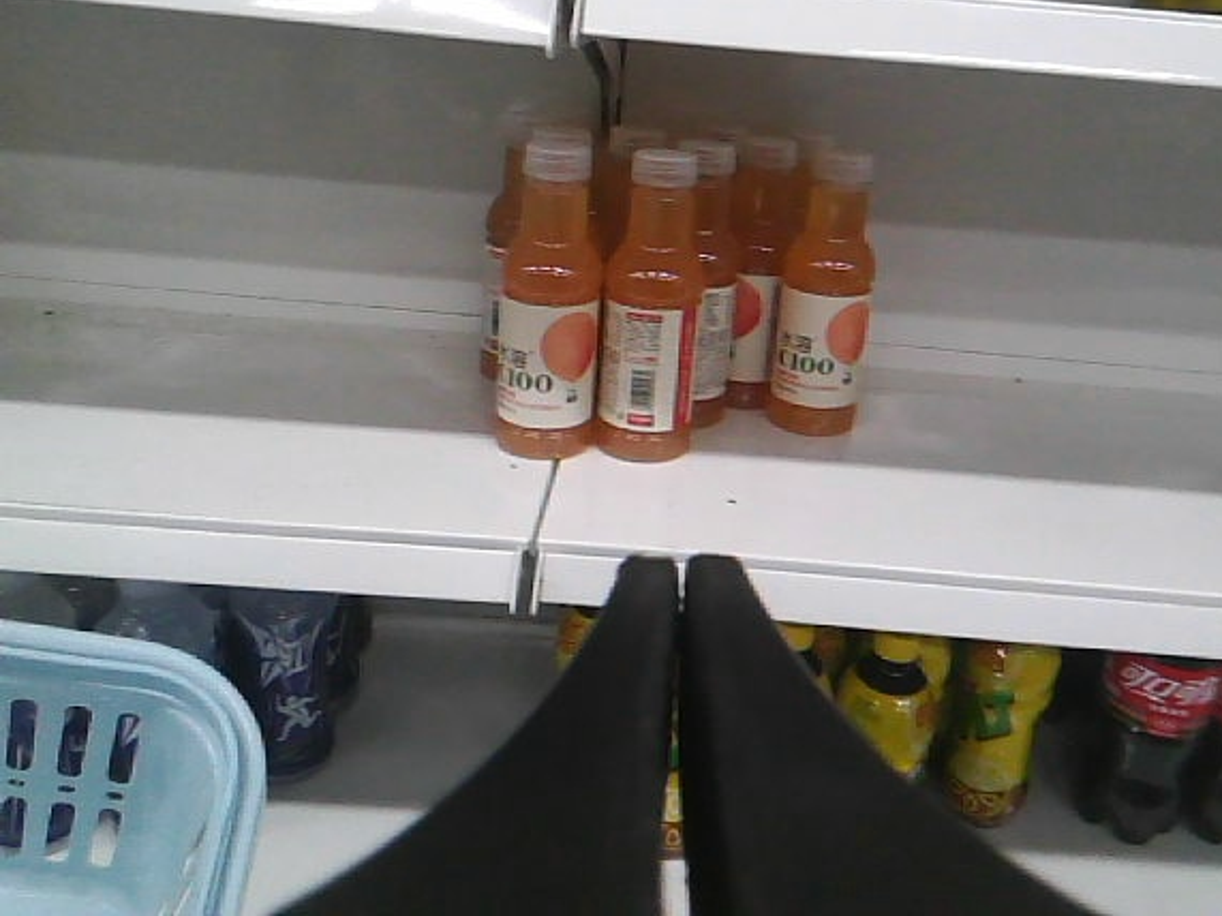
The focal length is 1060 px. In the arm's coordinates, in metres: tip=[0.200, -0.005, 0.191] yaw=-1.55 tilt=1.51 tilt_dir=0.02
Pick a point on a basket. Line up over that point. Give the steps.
Basket: pixel (135, 767)
Going straight down, the gripper lands: below the picture
Offset right in the picture ≈ -0.164 m
Offset up in the picture ≈ 0.186 m
Picture right, in the arm's axes = (cos(yaw), sin(yaw)) = (cos(-1.55), sin(-1.55)) = (0.021, -1.000)
Picture up, in the arm's axes = (-sin(yaw), cos(yaw)) = (1.000, 0.021)
Move = offset right × picture right + offset up × picture up = -0.164 × (0.021, -1.000) + 0.186 × (1.000, 0.021) = (0.183, 0.168) m
New position = tip + move = (0.200, -0.005) + (0.183, 0.168) = (0.383, 0.163) m
Distance to move = √(0.183² + 0.168²) = 0.248 m
Lined up before moving (within 0.02 m)? 0.248 ≥ 0.02, so no
